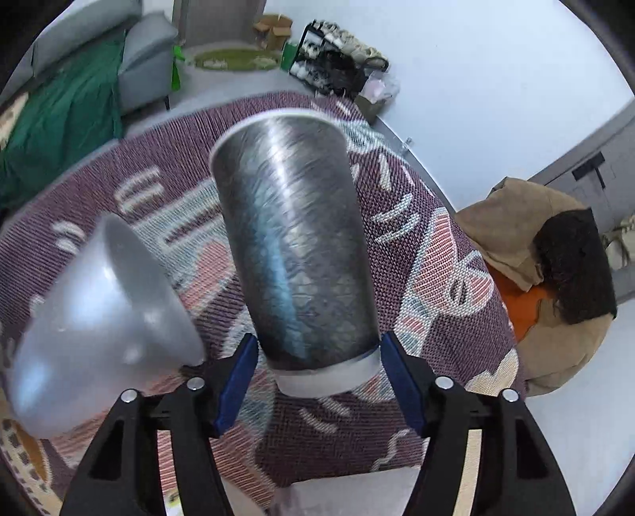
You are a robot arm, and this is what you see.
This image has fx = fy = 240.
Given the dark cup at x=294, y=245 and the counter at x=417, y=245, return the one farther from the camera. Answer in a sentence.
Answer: Measured from the camera, the farther of the dark cup at x=294, y=245 and the counter at x=417, y=245 is the counter.
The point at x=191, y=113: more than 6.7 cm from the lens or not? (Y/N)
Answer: Y.
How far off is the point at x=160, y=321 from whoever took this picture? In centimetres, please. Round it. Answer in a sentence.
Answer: Along the camera's viewing axis, the point at x=160, y=321 is 7 cm out.
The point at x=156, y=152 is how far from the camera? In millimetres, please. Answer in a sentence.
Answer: The point at x=156, y=152 has a depth from the camera of 147 mm.
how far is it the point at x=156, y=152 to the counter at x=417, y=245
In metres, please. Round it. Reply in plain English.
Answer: Straight-line distance, the point at x=156, y=152 to the counter at x=417, y=245: 0.22 m.
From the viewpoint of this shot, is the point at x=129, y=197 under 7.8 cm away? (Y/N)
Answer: N.
